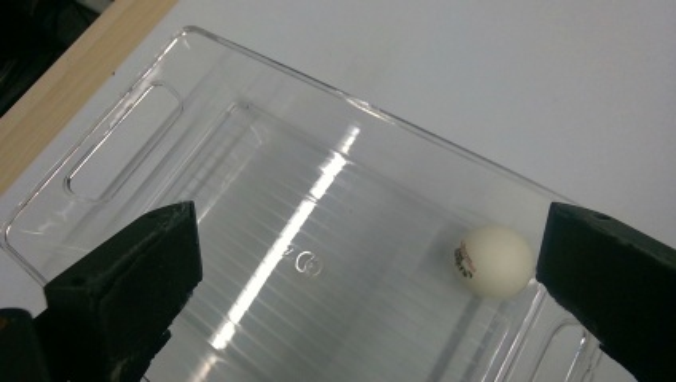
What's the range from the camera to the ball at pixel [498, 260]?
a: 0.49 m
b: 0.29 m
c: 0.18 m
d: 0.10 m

c

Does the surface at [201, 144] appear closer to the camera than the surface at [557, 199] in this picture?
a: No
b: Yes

a

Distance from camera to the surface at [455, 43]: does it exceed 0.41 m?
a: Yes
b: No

b

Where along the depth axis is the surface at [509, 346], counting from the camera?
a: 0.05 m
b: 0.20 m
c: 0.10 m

b

